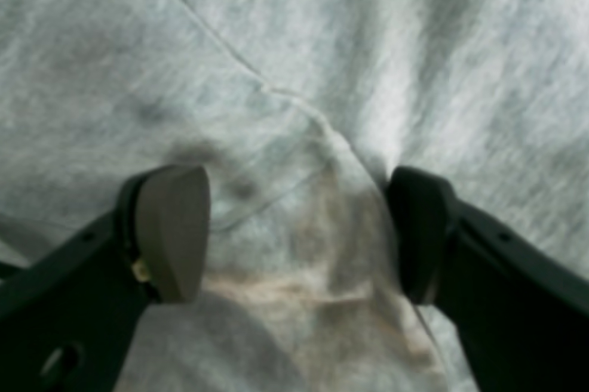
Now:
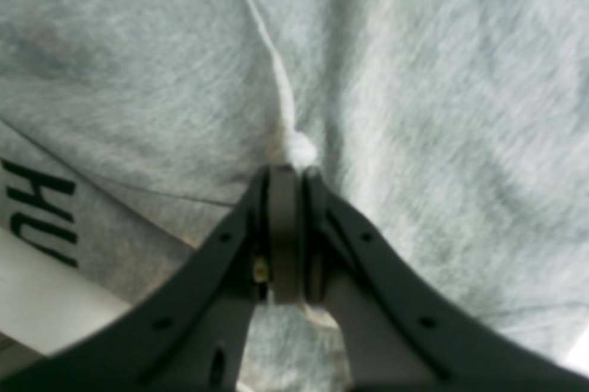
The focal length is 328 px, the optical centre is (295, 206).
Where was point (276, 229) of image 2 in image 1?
moved
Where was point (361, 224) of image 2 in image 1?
on the gripper
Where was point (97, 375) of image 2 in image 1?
on the gripper
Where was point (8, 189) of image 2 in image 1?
out of view
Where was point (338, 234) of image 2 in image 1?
on the gripper
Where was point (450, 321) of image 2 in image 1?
on the gripper
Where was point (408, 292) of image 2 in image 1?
on the gripper
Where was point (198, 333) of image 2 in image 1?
on the gripper
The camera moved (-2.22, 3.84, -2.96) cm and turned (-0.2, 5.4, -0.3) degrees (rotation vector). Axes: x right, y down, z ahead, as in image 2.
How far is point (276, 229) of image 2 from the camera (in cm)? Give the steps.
Same point in image 1: it moved, so can't triangulate
Depth ≈ 9.4 cm
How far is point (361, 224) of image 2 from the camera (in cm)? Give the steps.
Same point in image 1: it moves with the camera, so can't triangulate
Depth ≈ 8.8 cm
